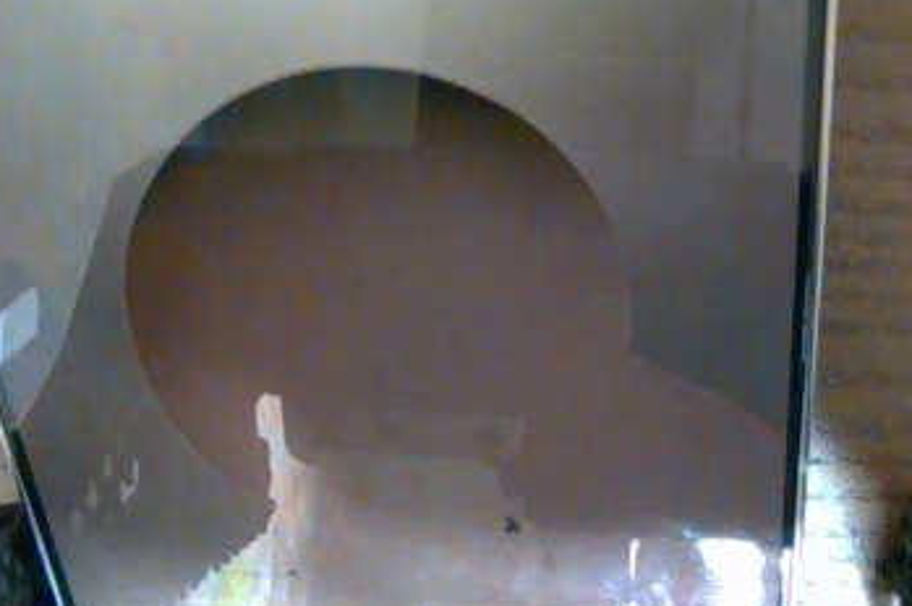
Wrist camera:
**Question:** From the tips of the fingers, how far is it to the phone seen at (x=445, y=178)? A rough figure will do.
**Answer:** The fingertips are 5 cm from the phone seen at (x=445, y=178).

